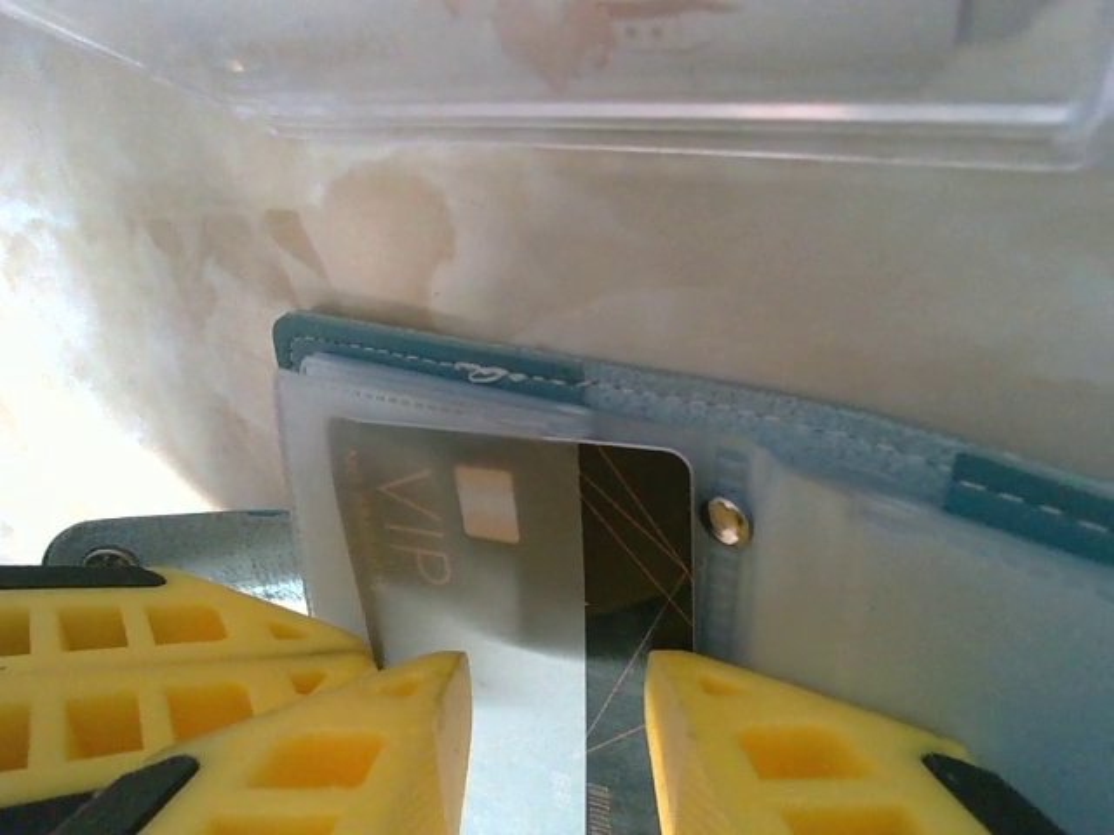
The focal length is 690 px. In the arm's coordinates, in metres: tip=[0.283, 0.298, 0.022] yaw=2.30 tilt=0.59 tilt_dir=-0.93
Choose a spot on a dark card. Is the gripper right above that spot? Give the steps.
Dark card: pixel (636, 541)
Where the gripper would land: (578, 664)
Gap right in the picture ≈ 0.008 m
Gap up in the picture ≈ 0.022 m
Picture right, in the arm's axes = (cos(yaw), sin(yaw)) = (cos(2.30), sin(2.30)) = (-0.666, 0.746)
Picture up, in the arm's axes = (-sin(yaw), cos(yaw)) = (-0.746, -0.666)
Move = gap right × picture right + gap up × picture up = 0.008 × (-0.666, 0.746) + 0.022 × (-0.746, -0.666) = (-0.022, -0.009) m
New position = tip + move = (0.283, 0.298) + (-0.022, -0.009) = (0.261, 0.289) m
Distance to move = √((-0.022)² + (-0.009)²) = 0.024 m
Lined up (within 0.02 m)? 0.024 ≥ 0.02, so no
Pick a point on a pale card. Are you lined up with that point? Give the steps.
Pale card: pixel (437, 524)
Where the gripper would land: (578, 664)
Gap right in the picture ≈ -0.022 m
Gap up in the picture ≈ 0.017 m
Picture right, in the arm's axes = (cos(yaw), sin(yaw)) = (cos(2.30), sin(2.30)) = (-0.666, 0.746)
Picture up, in the arm's axes = (-sin(yaw), cos(yaw)) = (-0.746, -0.666)
Move = gap right × picture right + gap up × picture up = -0.022 × (-0.666, 0.746) + 0.017 × (-0.746, -0.666) = (0.002, -0.028) m
New position = tip + move = (0.283, 0.298) + (0.002, -0.028) = (0.285, 0.270) m
Distance to move = √(0.002² + (-0.028)²) = 0.028 m
Lined up (within 0.02 m)? 0.028 ≥ 0.02, so no
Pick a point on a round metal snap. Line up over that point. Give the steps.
Round metal snap: pixel (723, 519)
Where the gripper would land: (578, 664)
Gap right in the picture ≈ 0.018 m
Gap up in the picture ≈ 0.029 m
Picture right, in the arm's axes = (cos(yaw), sin(yaw)) = (cos(2.30), sin(2.30)) = (-0.666, 0.746)
Picture up, in the arm's axes = (-sin(yaw), cos(yaw)) = (-0.746, -0.666)
Move = gap right × picture right + gap up × picture up = 0.018 × (-0.666, 0.746) + 0.029 × (-0.746, -0.666) = (-0.034, -0.006) m
New position = tip + move = (0.283, 0.298) + (-0.034, -0.006) = (0.249, 0.292) m
Distance to move = √((-0.034)² + (-0.006)²) = 0.035 m
Lined up before the move (within 0.02 m)? 0.035 ≥ 0.02, so no
